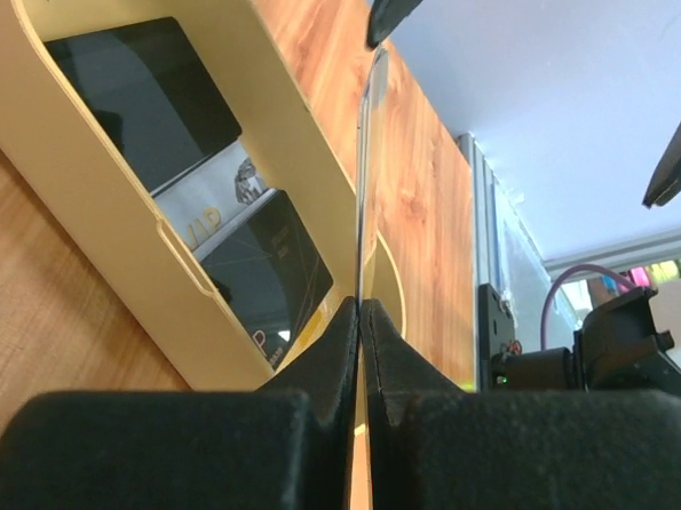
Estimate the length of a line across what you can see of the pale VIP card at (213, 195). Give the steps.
Physical span ≈ 2.4 cm
Edge pixels: (194, 169), (231, 218)
Span in the image = √((231 − 194)² + (218 − 169)²) = 61 px
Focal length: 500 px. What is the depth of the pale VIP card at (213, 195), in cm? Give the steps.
Distance from the camera = focal length × physical span / span in the image = 500 × 2.4 / 61 = 19.7 cm
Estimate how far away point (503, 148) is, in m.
0.619
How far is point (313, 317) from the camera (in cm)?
22.8
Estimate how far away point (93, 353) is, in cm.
14.7
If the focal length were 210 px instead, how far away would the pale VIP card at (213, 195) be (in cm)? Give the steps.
Distance from the camera = focal length × physical span / span in the image = 210 × 2.4 / 61 = 8.3 cm
